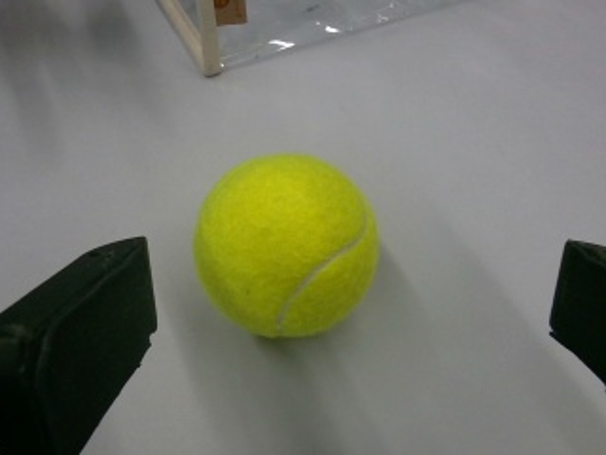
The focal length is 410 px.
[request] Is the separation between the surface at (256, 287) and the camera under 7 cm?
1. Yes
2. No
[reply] 2.
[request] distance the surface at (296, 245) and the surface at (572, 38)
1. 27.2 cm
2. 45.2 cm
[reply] 1.
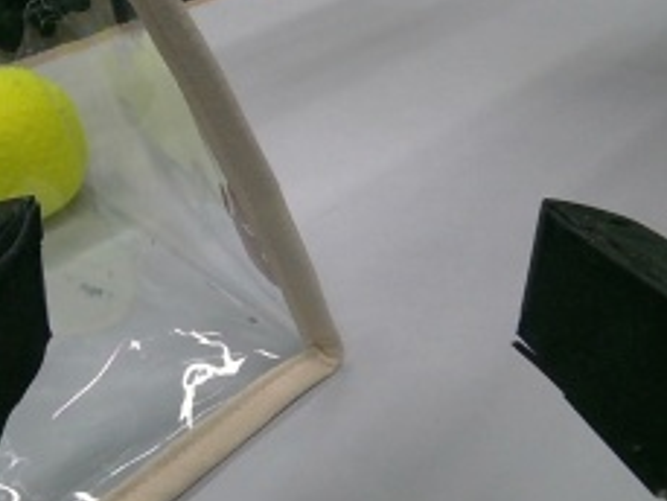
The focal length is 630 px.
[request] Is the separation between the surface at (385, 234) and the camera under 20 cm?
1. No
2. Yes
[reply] 1.
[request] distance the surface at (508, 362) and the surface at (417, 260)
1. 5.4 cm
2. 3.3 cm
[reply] 1.
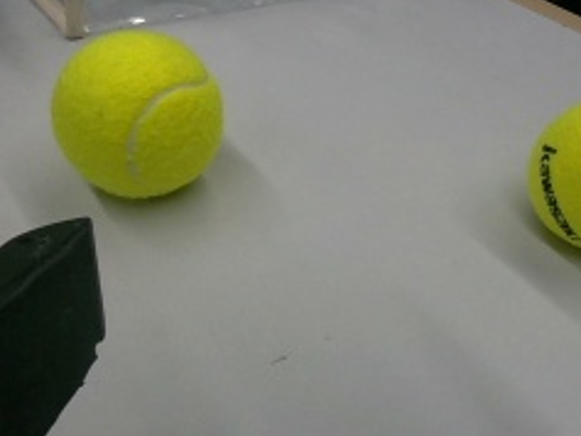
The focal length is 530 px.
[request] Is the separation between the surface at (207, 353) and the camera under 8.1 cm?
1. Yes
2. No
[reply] 2.
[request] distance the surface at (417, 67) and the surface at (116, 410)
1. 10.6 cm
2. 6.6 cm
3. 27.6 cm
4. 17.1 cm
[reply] 3.
